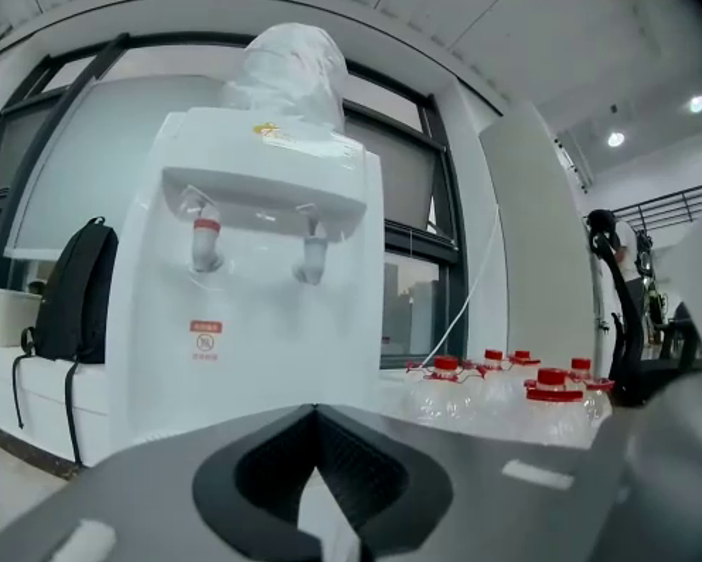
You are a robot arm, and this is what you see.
Which is the more distant of the spot at (348, 480) and the spot at (198, 388)?

the spot at (198, 388)

Distance from camera: which is greater, the spot at (473, 370) or the dispenser at (265, 296)?

the spot at (473, 370)

depth from camera for the spot at (401, 113)

1545 millimetres

Estimate how far from the lens the spot at (329, 455) is.

76 millimetres

The spot at (399, 249) is how far from the camera?

1164 millimetres

Looking at this photo, what's the depth of the spot at (498, 412)?

561 millimetres

What distance separates the spot at (399, 249) from the dispenser at (265, 296)?

1022 millimetres

